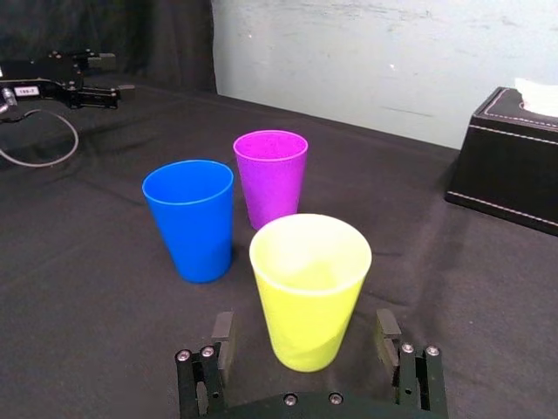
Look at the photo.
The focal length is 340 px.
- Measure the blue cup @ [188, 194] for me, longest side.
1) 9.3 centimetres
2) 13.5 centimetres
- 1) 9.3 centimetres
- The length of the yellow-green cup @ [310, 259] is what?
1) 8.9 centimetres
2) 4.7 centimetres
3) 32.5 centimetres
4) 17.0 centimetres
- 1) 8.9 centimetres
- For a 12 centimetres opening, is the blue cup @ [188, 194] narrow enough?
1) Yes
2) No
- 1) Yes
- Width across the yellow-green cup @ [310, 259], please.
1) 5.4 centimetres
2) 14.3 centimetres
3) 23.3 centimetres
4) 8.8 centimetres
- 1) 5.4 centimetres
- distance from camera to the yellow-green cup @ [310, 259]?
1) 7.6 centimetres
2) 10.7 centimetres
3) 21.3 centimetres
4) 15.1 centimetres
- 3) 21.3 centimetres
- How far is the blue cup @ [188, 194] from me, looking through this camera?
1) 6.0 centimetres
2) 2.8 centimetres
3) 28.0 centimetres
4) 13.0 centimetres
- 3) 28.0 centimetres
- How far off is the black tissue box from whoever took this picture?
1) 32.3 centimetres
2) 3.4 centimetres
3) 15.2 centimetres
4) 7.2 centimetres
- 1) 32.3 centimetres
